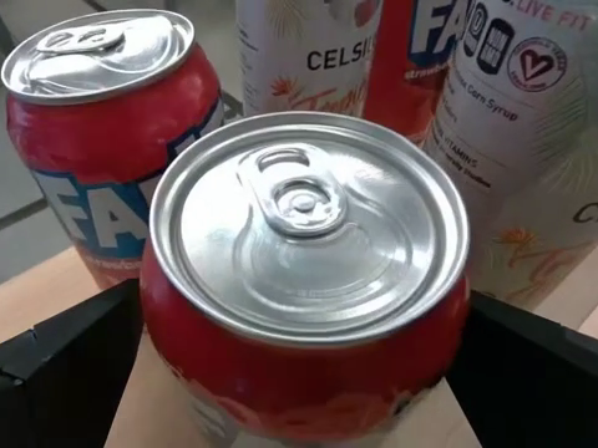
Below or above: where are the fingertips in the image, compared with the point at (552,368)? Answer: In the image, the fingertips are above the point at (552,368).
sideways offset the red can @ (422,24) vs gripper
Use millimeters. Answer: Maybe 74 mm to the right.
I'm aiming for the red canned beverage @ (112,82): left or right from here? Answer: For the red canned beverage @ (112,82), it's left.
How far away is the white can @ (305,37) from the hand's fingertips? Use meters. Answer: Looks like 0.09 m.
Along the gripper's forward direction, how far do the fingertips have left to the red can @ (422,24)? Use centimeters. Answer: About 12 cm, forward only.
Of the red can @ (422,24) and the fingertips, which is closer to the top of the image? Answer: The red can @ (422,24) is nearer the top of the image than the fingertips.
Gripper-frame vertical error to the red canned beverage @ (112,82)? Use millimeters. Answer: Move the gripper 55 mm up.
